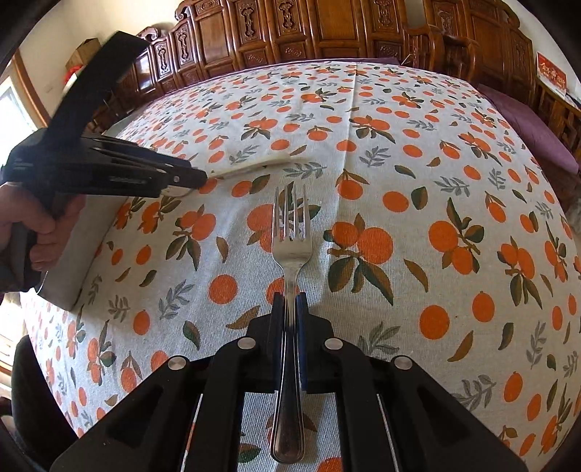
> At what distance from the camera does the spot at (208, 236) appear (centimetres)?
17.4 centimetres
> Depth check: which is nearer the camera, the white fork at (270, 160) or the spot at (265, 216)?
The spot at (265, 216)
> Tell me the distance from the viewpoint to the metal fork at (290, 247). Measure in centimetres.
14.6 centimetres
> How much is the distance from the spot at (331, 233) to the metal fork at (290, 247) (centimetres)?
3.1 centimetres
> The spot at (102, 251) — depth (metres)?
0.202 metres
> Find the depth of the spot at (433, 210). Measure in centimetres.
14.6 centimetres
